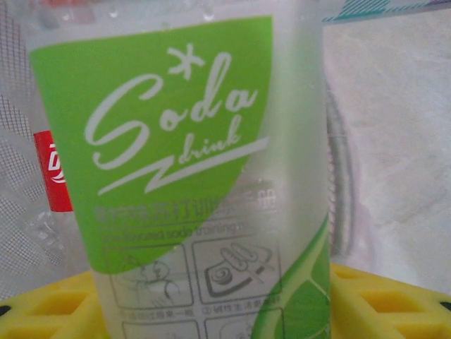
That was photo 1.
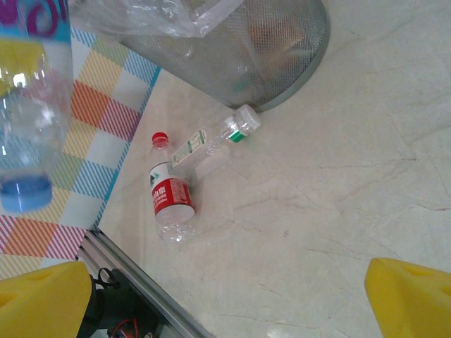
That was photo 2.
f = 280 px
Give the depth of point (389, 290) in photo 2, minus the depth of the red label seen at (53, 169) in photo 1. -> -71 mm
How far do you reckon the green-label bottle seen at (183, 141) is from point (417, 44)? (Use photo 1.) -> 572 mm
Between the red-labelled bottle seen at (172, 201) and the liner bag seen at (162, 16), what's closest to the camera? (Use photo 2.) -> the liner bag
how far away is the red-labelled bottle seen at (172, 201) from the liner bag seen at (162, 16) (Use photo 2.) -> 260 mm
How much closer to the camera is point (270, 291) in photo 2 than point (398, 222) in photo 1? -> 56 mm
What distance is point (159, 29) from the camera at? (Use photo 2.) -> 272 mm
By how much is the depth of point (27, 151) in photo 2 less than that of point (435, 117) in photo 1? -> 238 mm
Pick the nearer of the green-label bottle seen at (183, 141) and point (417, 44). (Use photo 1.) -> the green-label bottle seen at (183, 141)
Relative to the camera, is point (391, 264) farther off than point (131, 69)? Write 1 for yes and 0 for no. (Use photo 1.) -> 1
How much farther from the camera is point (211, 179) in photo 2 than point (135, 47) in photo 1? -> 417 mm
